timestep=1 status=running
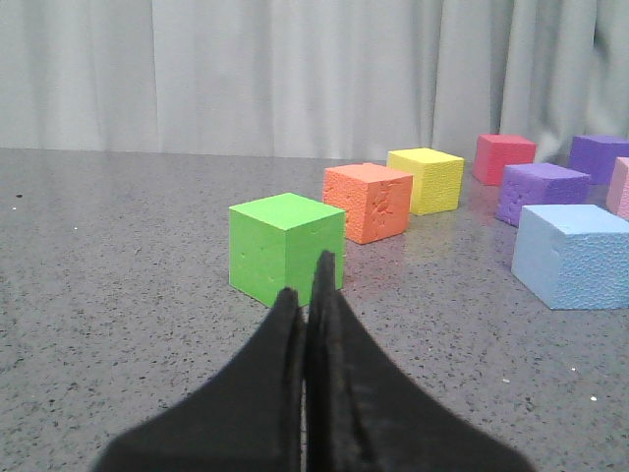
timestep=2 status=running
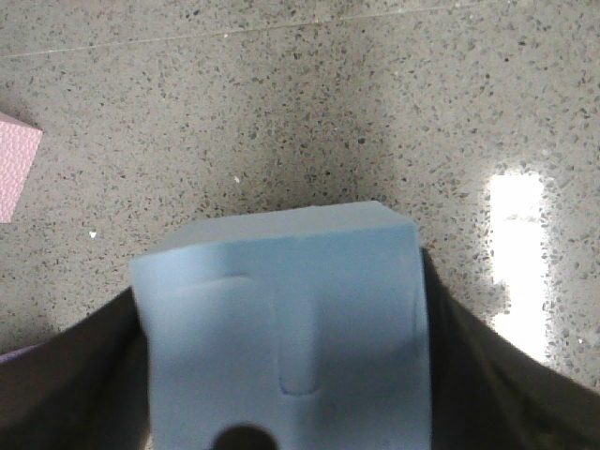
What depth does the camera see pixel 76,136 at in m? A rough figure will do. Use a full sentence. The camera is separated from pixel 76,136 by 0.27 meters.
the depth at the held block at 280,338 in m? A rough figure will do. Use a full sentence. Looking through the camera, the held block at 280,338 is about 0.09 meters away.
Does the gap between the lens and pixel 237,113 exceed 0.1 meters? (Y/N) Y
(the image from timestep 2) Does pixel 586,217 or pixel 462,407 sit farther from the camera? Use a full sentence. Of pixel 586,217 and pixel 462,407, the one farther from the camera is pixel 586,217.
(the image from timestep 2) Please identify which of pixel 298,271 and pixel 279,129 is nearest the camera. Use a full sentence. In the comparison between pixel 298,271 and pixel 279,129, the closer to the camera is pixel 298,271.
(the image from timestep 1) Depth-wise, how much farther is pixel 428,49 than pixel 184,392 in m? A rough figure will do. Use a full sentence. The offset in depth of pixel 428,49 relative to pixel 184,392 is 0.50 meters.
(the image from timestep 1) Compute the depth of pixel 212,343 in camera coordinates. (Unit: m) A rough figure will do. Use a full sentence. Pixel 212,343 appears at a camera distance of 0.29 meters.
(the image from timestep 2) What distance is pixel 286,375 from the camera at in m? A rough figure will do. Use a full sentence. The depth at pixel 286,375 is 0.09 meters.
